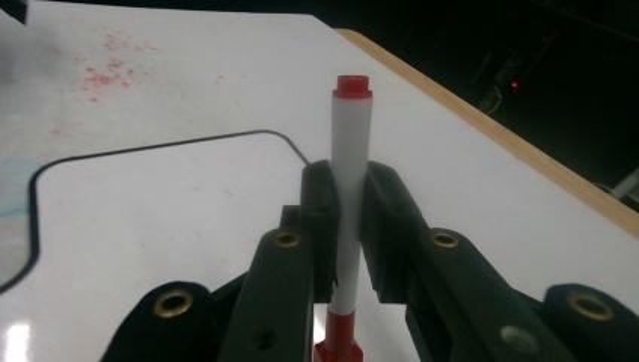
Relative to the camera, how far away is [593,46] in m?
1.379

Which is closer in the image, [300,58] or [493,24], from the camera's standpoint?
[300,58]

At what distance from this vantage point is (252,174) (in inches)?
8.63

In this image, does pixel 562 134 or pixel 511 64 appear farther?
pixel 511 64

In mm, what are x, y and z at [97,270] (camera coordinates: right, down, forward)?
(-101, 41, 148)

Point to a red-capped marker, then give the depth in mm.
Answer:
(350, 187), 93 mm

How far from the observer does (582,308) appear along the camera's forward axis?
55 millimetres

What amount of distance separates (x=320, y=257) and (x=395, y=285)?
0.064 ft

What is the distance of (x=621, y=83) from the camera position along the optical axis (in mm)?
1280

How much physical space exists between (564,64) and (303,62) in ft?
5.384

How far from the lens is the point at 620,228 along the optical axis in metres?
0.276

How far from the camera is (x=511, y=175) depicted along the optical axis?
0.300 metres

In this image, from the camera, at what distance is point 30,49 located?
279 millimetres

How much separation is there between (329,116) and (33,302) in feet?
0.790

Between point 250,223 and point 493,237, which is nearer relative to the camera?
point 250,223

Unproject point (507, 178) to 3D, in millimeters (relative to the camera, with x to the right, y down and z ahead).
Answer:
(169, -2, 294)

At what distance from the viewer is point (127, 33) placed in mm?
343

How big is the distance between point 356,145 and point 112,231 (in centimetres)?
14.1
